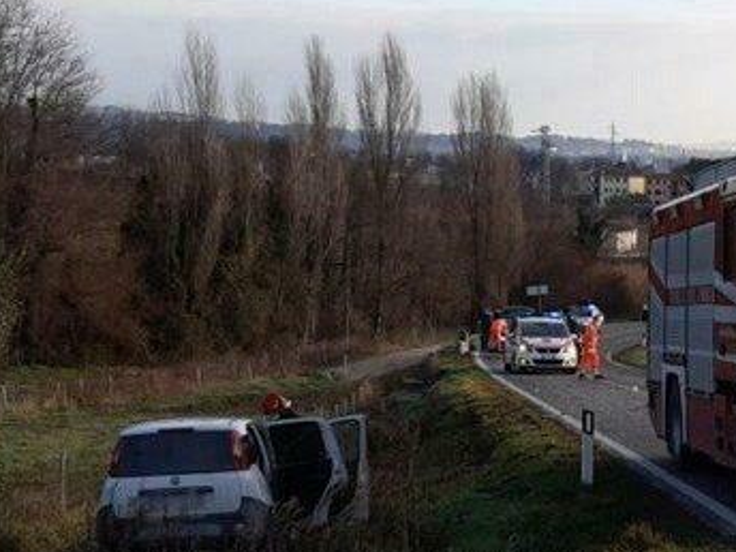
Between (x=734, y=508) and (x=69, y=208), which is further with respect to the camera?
(x=69, y=208)

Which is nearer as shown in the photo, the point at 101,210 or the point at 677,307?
the point at 677,307

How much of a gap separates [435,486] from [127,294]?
52548 mm

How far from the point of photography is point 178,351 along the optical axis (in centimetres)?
7663

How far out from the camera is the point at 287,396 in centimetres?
5381

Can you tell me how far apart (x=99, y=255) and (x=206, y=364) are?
6.68 m

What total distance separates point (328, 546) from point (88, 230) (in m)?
59.0

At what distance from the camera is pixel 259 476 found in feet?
59.4

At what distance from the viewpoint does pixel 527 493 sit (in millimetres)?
19459

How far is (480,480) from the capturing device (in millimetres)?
22541

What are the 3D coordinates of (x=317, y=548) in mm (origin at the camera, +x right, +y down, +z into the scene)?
(-426, 2327, 15750)

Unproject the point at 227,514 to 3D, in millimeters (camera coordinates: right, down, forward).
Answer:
(-1315, 2247, 17437)

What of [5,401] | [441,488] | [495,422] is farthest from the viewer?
[5,401]

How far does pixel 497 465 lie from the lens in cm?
2353

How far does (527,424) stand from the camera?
1099 inches

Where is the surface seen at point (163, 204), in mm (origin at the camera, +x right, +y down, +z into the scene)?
(-8646, -3033, 79050)

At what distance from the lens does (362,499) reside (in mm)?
19914

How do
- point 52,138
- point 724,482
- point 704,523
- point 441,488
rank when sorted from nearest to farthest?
1. point 704,523
2. point 724,482
3. point 441,488
4. point 52,138

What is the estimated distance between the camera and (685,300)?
19.0 metres

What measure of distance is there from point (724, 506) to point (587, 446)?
260cm

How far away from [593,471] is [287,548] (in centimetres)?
559

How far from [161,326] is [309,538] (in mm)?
60349

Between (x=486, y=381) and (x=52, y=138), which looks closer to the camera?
(x=486, y=381)
